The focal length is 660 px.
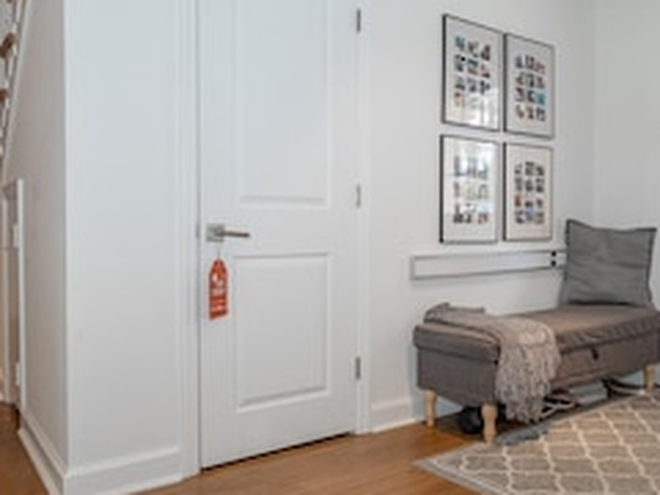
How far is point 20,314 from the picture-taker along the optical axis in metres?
2.88

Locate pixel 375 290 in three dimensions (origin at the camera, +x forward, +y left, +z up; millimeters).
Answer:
(2991, -214, -196)

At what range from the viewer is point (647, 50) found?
377 centimetres

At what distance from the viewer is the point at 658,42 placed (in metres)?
3.72

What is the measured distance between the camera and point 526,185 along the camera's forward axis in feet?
12.0

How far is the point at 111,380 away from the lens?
7.42 ft

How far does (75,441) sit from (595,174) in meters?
3.28

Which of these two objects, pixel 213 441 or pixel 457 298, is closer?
pixel 213 441

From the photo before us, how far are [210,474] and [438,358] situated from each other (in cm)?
112

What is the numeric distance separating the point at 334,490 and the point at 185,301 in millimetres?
859

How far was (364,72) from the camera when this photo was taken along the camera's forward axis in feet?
9.59

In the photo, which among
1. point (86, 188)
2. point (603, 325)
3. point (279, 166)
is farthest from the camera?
point (603, 325)

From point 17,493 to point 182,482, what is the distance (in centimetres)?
55

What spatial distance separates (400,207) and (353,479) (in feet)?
4.17

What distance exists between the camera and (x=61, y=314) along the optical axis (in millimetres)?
2223

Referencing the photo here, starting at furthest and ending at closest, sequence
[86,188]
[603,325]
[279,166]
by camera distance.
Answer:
[603,325]
[279,166]
[86,188]

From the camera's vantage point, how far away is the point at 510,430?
291 cm

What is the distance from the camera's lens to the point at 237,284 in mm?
2584

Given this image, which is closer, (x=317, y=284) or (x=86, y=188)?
(x=86, y=188)

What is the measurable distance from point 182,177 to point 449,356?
139cm

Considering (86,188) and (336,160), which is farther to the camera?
(336,160)

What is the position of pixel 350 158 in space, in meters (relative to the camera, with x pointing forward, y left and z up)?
(2.89, -0.10, 0.39)

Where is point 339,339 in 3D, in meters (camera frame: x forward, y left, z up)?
(2.87, -0.05, -0.40)
